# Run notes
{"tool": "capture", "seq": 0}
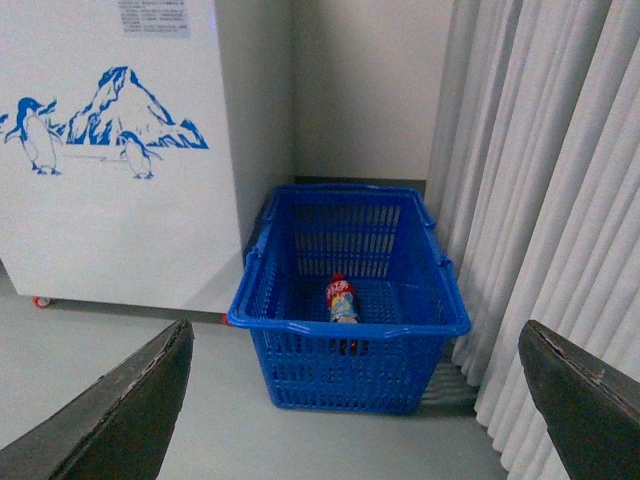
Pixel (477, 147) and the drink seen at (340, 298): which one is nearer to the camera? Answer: pixel (477, 147)
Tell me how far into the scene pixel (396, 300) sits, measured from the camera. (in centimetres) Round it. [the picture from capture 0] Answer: 92
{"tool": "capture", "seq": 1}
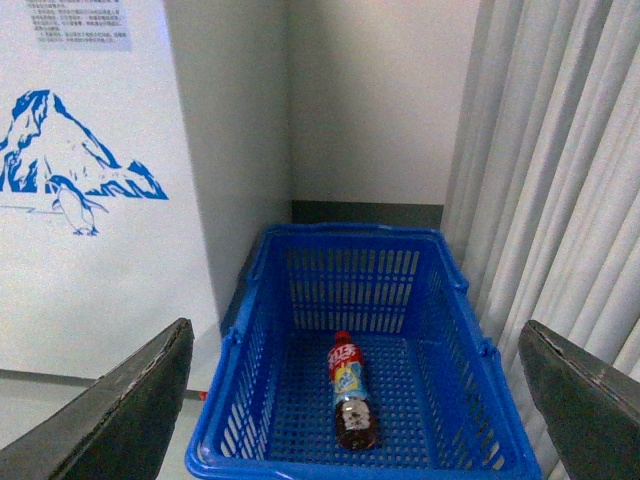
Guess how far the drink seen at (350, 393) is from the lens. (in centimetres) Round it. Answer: 65
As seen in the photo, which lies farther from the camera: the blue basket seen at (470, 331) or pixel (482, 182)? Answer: pixel (482, 182)
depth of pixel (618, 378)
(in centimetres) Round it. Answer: 8
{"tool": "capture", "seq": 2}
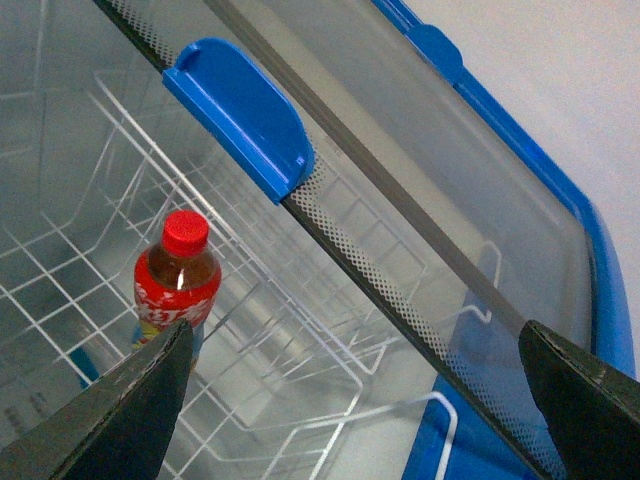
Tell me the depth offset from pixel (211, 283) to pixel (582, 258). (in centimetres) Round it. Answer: 7
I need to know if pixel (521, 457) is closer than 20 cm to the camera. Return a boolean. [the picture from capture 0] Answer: false
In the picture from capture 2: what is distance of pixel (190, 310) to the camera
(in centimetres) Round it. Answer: 29
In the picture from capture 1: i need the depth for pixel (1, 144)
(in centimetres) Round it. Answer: 42
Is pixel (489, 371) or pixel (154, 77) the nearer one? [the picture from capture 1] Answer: pixel (154, 77)
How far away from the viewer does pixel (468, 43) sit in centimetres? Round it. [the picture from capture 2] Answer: 50
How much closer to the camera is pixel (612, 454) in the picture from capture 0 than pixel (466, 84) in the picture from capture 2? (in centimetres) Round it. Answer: 44
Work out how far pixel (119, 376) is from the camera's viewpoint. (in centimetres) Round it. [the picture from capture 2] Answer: 8
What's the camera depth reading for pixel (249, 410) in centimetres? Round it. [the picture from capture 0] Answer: 70
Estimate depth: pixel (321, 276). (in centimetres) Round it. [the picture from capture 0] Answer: 99
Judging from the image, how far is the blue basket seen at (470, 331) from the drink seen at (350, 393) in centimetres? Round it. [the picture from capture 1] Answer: 26
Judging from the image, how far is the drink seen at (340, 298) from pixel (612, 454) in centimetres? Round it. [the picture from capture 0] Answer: 80
